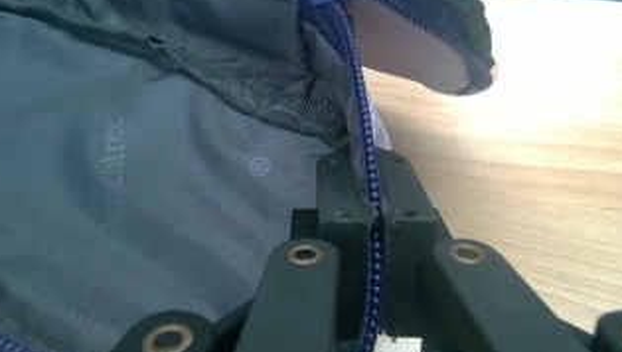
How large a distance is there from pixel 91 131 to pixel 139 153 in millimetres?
24

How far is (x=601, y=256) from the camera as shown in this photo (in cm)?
17.1

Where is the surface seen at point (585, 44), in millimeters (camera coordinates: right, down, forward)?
(162, -78, 244)

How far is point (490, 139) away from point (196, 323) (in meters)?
0.189

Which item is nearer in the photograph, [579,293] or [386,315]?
[386,315]

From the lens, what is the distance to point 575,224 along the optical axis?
0.180 metres

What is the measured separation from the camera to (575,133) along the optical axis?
0.208 metres

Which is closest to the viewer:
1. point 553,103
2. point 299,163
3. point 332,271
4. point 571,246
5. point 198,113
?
point 332,271

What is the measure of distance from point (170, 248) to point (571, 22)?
27.0 centimetres

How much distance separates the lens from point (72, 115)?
155 millimetres

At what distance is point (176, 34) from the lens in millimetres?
168

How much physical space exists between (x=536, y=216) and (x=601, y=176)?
40mm

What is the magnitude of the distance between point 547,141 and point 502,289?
174 mm

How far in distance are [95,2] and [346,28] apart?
121 millimetres

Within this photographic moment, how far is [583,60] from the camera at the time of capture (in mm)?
237

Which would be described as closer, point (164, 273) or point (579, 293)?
point (164, 273)

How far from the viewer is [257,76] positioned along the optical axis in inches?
6.12

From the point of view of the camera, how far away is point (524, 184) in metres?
0.194

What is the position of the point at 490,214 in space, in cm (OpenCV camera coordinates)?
(7.9, 1.7, 18.7)

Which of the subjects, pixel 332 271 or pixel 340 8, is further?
pixel 340 8

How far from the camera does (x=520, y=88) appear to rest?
0.229 m

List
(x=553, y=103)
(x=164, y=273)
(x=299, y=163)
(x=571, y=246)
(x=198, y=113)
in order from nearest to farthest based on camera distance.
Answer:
(x=164, y=273) < (x=299, y=163) < (x=198, y=113) < (x=571, y=246) < (x=553, y=103)

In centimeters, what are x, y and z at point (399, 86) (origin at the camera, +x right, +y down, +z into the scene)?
(5.0, -5.1, 23.8)
